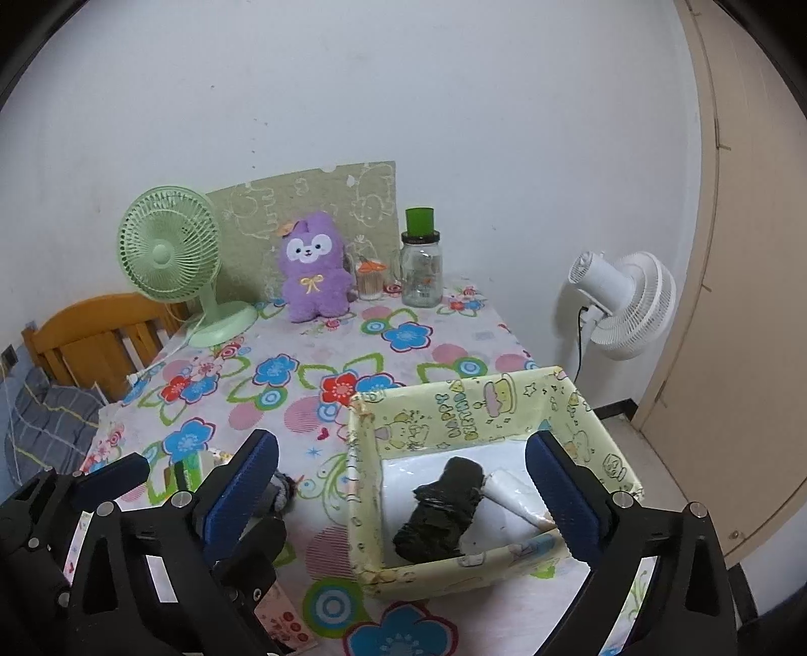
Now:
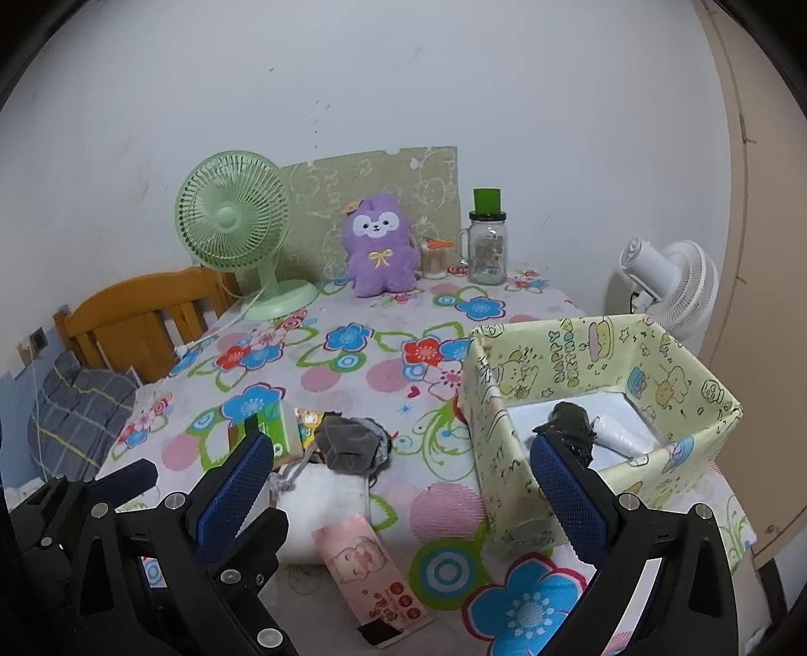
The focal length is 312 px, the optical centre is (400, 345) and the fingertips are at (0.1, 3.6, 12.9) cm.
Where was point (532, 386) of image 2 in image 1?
[425, 441]
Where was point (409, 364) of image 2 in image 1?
[324, 403]
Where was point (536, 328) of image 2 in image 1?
[421, 392]
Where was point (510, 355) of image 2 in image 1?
[395, 417]
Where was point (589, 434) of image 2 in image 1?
[472, 498]
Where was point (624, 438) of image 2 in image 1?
[516, 498]
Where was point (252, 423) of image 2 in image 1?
[180, 468]
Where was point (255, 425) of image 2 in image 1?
[182, 471]
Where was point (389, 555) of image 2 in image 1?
[282, 589]
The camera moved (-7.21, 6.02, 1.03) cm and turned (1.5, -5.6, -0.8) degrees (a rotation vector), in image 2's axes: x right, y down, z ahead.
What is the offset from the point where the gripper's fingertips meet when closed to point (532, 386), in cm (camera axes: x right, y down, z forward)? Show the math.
In image 1: (425, 441)
Lens distortion: too large to triangulate
Estimated depth ≈ 26.6 cm
Right of the camera ≈ 12.1 cm
Down from the camera ≈ 3.7 cm
Offset = (right, down, depth) - fingertips = (12.1, 3.7, 26.6) - (0.1, 3.6, 12.9) = (12.0, 0.1, 13.7) cm
Between the fingers? no
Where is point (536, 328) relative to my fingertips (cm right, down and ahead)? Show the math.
In image 1: (421, 392)
Lens distortion: too large to triangulate
Estimated depth ≈ 24.1 cm
Right of the camera ≈ 11.2 cm
Down from the camera ≈ -1.4 cm
Offset = (right, down, depth) - fingertips = (11.2, -1.4, 24.1) - (0.1, 3.6, 12.9) = (11.1, -5.0, 11.2) cm
Between the fingers? no
